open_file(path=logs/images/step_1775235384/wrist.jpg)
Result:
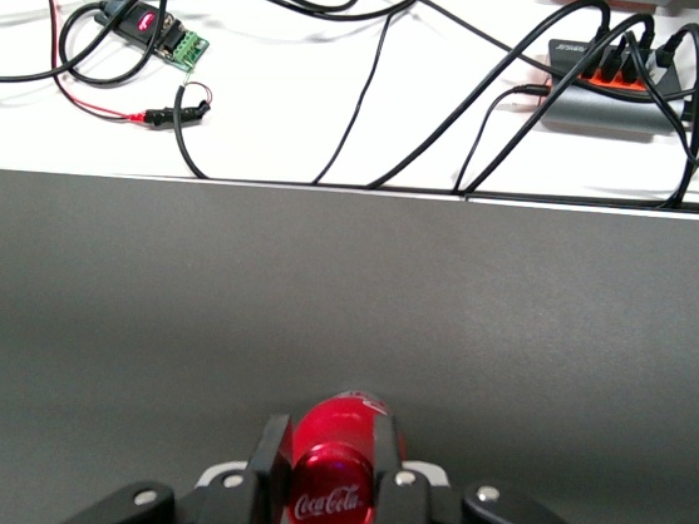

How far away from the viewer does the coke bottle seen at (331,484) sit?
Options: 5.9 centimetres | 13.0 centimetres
13.0 centimetres
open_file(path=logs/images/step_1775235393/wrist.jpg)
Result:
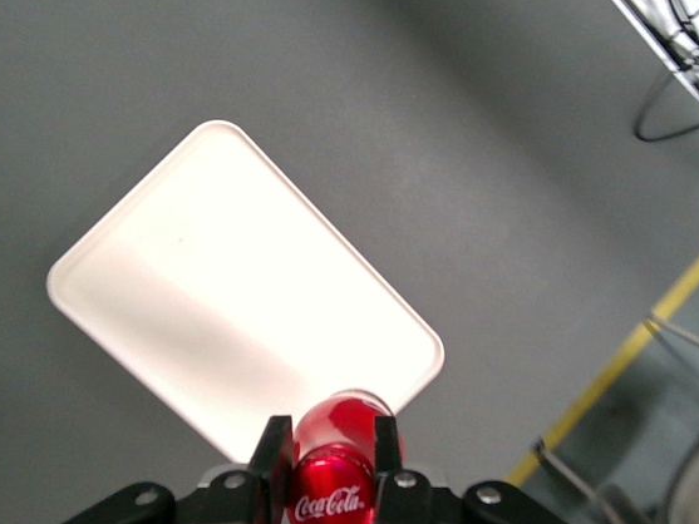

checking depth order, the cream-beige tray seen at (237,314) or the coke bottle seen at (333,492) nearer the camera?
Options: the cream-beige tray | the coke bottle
the coke bottle
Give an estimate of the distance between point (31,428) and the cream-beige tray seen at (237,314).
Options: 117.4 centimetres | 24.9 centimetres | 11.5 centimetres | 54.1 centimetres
24.9 centimetres
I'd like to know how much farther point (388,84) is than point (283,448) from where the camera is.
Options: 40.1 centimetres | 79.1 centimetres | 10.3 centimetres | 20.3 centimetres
40.1 centimetres
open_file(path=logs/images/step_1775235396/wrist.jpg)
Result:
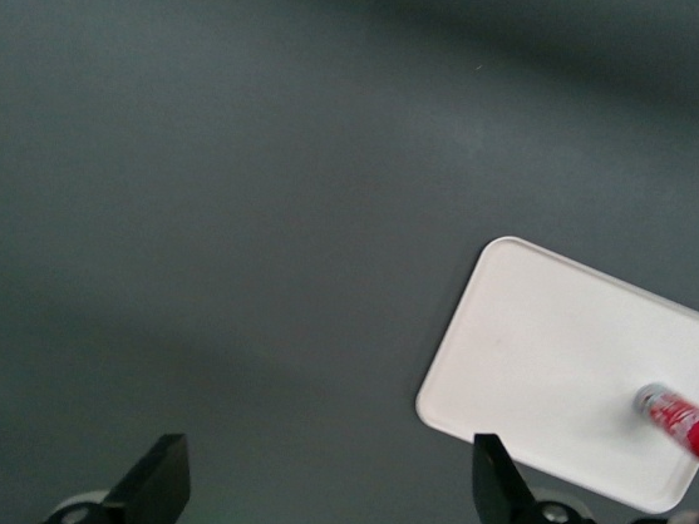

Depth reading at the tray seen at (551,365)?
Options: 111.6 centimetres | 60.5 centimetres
60.5 centimetres
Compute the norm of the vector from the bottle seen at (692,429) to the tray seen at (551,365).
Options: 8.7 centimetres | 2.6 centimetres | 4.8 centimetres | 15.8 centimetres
15.8 centimetres
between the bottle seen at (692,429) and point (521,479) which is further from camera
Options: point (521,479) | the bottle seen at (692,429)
the bottle seen at (692,429)
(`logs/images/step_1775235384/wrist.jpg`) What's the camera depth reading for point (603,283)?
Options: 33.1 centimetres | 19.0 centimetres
33.1 centimetres
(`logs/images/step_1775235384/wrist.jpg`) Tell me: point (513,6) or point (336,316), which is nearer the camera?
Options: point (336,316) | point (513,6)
point (336,316)
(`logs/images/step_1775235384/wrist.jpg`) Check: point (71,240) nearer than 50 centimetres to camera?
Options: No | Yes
Yes
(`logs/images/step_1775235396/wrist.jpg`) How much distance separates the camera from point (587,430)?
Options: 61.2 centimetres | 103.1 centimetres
61.2 centimetres
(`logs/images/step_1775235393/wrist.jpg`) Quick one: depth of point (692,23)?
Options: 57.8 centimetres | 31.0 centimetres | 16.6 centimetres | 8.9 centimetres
57.8 centimetres
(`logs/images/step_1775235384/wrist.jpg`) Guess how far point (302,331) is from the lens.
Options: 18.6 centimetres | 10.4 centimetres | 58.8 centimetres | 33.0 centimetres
33.0 centimetres
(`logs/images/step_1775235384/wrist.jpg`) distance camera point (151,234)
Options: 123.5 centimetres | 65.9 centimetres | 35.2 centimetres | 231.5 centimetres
35.2 centimetres
